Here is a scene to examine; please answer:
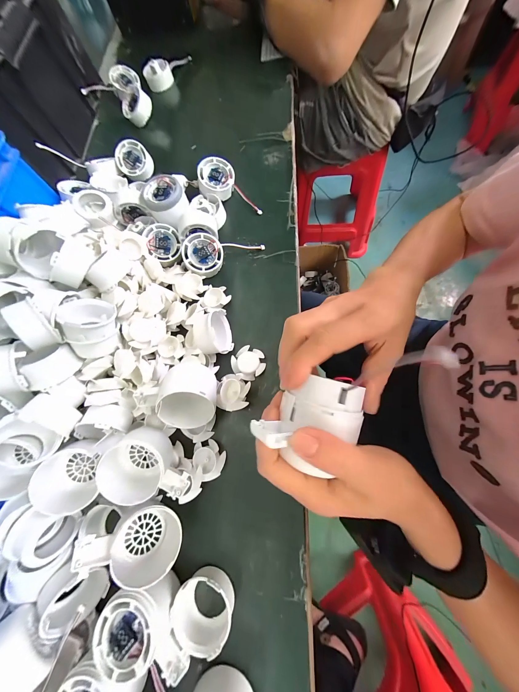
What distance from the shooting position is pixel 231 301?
0.33 metres

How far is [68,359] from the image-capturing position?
0.830 feet

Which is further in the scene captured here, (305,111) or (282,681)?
(305,111)

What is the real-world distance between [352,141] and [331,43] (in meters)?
0.30

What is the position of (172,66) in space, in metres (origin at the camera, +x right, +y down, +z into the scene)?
(-0.183, -0.586, 0.490)

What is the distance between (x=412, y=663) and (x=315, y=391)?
802 millimetres

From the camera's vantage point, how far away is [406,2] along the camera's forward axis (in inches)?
17.50

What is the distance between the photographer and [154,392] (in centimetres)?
24.7

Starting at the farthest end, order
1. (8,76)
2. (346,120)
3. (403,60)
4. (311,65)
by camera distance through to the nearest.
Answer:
(346,120), (403,60), (311,65), (8,76)

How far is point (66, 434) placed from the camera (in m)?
0.24

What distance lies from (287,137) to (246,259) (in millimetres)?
241

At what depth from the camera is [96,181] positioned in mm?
378

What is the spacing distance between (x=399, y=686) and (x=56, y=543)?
2.435 feet

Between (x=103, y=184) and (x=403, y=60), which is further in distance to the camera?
(x=403, y=60)

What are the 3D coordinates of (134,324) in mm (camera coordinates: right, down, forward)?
(-147, -25, 274)

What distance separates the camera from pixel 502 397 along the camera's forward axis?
19.6 cm

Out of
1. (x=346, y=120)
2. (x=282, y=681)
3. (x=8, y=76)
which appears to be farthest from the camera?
(x=346, y=120)

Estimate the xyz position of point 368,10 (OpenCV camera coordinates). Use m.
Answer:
(0.181, -0.554, 0.386)

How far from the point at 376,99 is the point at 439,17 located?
0.14 metres

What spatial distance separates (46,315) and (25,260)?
3.03 inches

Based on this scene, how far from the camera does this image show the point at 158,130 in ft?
1.59

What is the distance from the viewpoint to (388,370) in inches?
6.98
